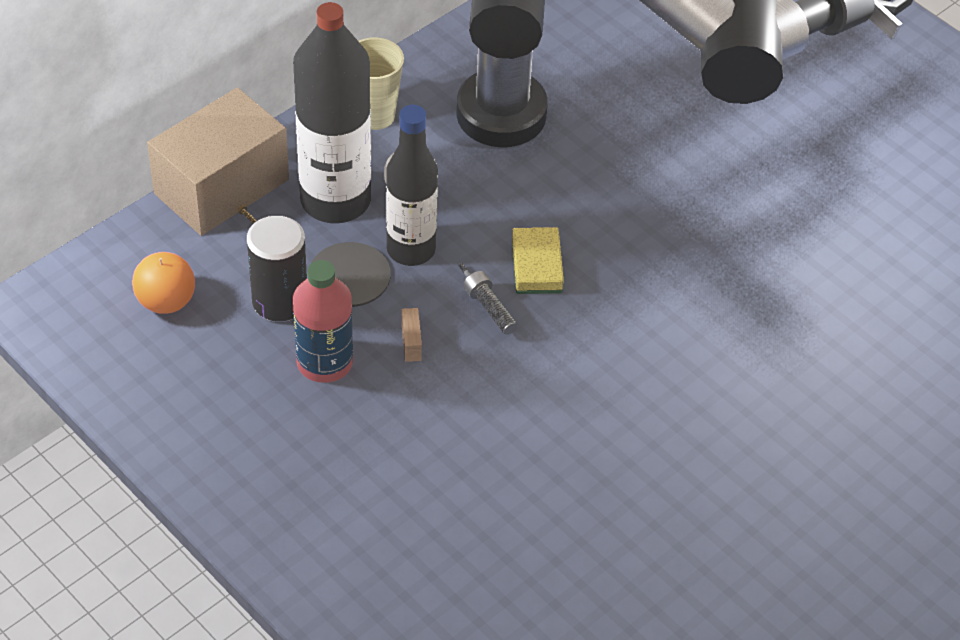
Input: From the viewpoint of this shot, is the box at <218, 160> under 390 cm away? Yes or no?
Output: Yes
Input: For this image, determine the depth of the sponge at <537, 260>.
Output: 247 cm
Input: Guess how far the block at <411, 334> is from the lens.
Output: 238 cm
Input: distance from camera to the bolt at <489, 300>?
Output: 243 cm
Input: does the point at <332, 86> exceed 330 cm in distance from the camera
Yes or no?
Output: No
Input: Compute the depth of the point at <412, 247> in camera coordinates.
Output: 246 cm
